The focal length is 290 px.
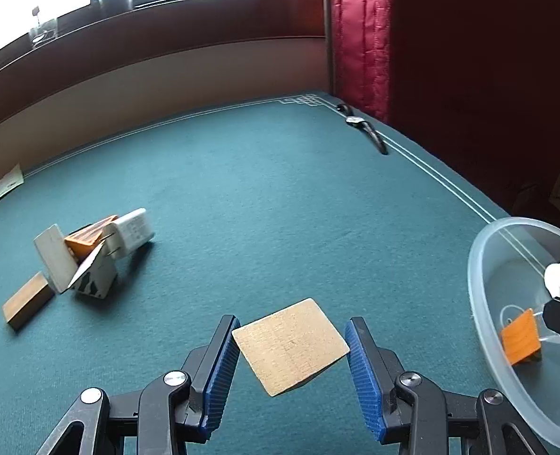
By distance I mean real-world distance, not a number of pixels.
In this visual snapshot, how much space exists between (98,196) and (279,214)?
234 mm

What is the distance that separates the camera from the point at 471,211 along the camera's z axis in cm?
27.3

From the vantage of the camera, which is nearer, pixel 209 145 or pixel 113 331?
pixel 113 331

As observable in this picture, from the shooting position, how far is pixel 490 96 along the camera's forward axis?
0.480 meters

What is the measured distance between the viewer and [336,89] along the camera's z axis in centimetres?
54.8

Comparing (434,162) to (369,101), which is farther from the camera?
(369,101)

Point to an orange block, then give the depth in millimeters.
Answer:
(522, 338), 131 millimeters

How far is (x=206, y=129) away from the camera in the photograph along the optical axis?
1.442ft

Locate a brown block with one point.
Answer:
(29, 300)

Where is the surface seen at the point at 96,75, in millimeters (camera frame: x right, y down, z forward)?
(-358, -303, 428)

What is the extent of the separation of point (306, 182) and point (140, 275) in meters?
0.192

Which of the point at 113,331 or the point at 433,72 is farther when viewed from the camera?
the point at 433,72

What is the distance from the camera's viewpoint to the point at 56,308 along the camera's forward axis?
0.193 m

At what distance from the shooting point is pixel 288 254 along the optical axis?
23.5 cm

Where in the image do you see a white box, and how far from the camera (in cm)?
(98, 274), 19.2 cm

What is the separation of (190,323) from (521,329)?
0.752 ft

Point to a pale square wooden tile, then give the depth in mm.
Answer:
[291,352], 99 mm

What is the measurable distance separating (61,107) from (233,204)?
1.547 ft

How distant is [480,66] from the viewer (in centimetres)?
42.2

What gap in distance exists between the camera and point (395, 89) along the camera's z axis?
0.411 m

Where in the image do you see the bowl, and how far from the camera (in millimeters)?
(479, 305), 148 millimeters

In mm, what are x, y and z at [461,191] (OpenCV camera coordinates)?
(217, -46, 300)
